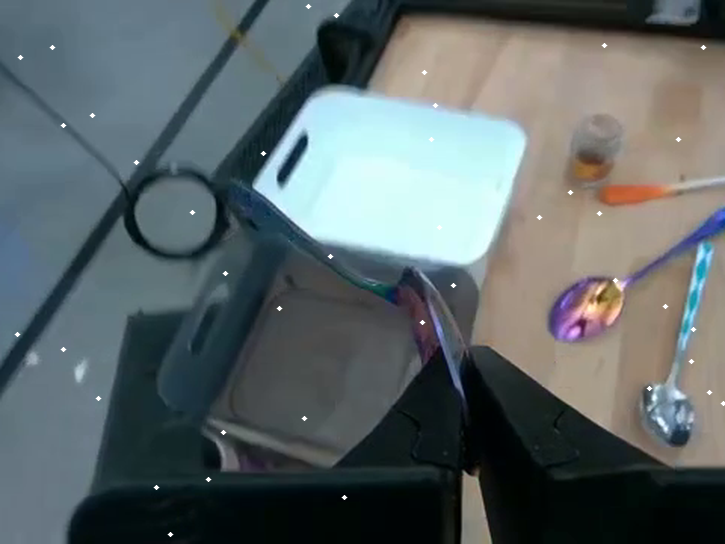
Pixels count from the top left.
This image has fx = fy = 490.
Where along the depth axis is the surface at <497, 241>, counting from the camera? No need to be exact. roughly 425mm
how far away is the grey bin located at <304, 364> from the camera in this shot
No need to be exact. roughly 407mm
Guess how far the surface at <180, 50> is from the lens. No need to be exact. roughly 2159mm
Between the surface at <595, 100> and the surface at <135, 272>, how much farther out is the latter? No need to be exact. roughly 1130mm
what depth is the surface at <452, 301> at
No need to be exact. roughly 355mm
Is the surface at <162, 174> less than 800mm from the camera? nope
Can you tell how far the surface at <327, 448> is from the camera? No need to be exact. roughly 371mm
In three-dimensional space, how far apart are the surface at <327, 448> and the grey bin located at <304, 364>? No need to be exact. roughly 70mm
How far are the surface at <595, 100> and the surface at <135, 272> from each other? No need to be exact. roughly 1482mm
